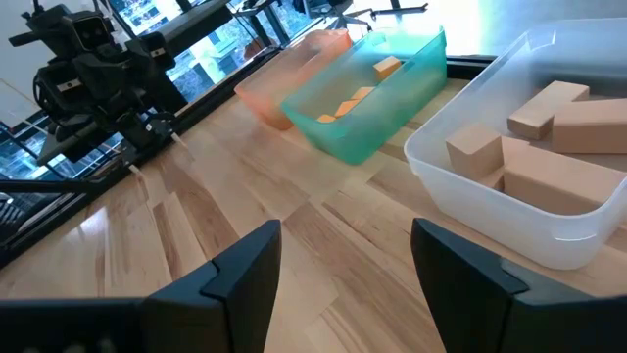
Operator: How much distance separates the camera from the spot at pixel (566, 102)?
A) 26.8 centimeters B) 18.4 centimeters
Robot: A
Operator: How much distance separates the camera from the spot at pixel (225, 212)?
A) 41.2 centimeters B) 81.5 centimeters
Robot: A
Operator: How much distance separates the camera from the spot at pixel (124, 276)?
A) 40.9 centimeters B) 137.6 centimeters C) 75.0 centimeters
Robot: A
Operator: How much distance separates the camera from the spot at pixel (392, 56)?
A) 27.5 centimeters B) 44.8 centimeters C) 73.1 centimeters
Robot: B
